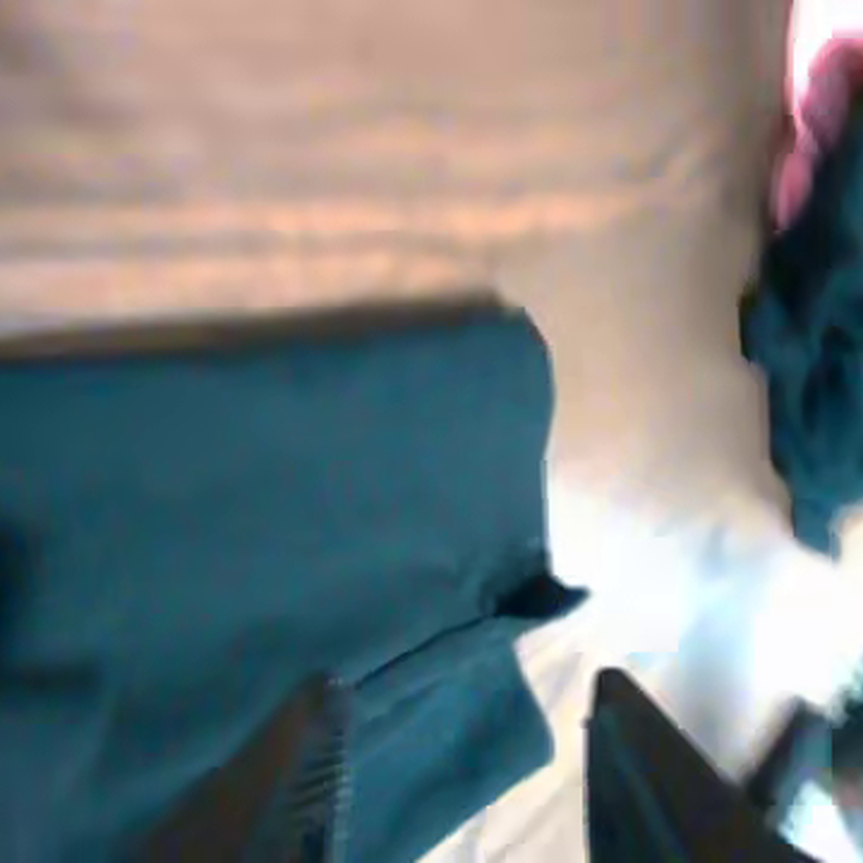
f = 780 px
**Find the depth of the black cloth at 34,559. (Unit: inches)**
About 7 inches.

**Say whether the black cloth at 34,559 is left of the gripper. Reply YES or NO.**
YES.

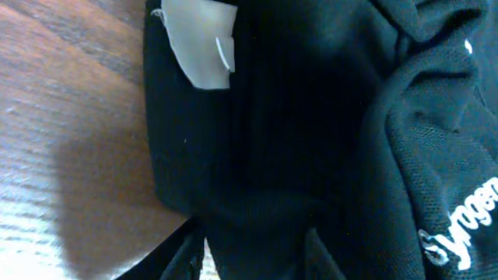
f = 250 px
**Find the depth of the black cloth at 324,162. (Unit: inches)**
About 4 inches.

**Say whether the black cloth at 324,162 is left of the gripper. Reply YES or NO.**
NO.

